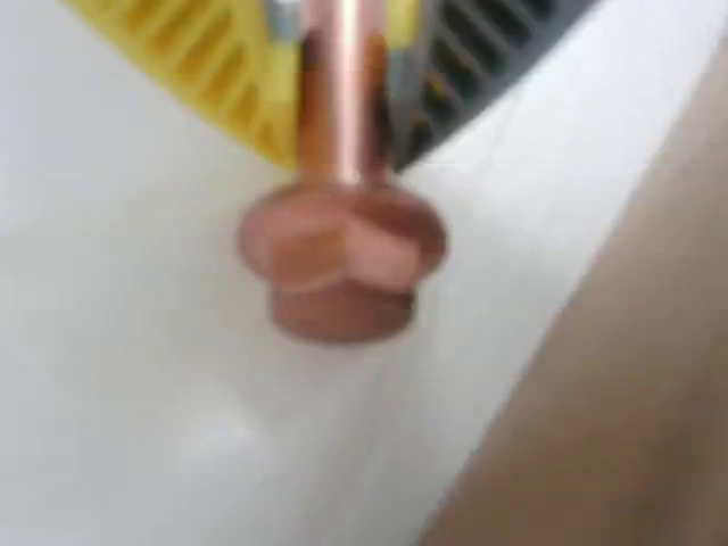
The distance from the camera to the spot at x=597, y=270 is 125 mm.
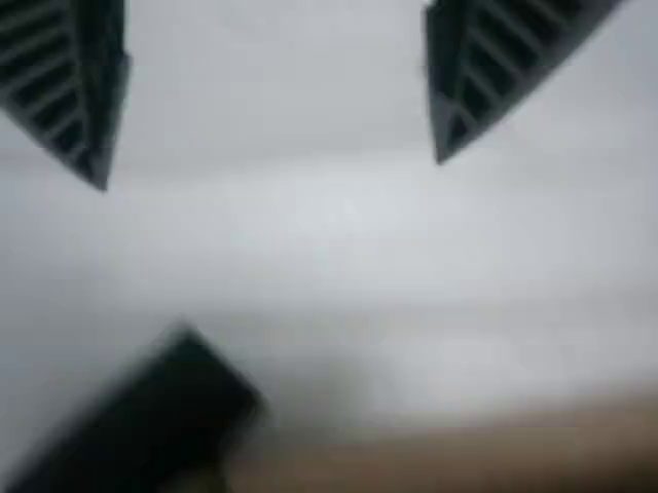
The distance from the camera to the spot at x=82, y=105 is 75 mm.
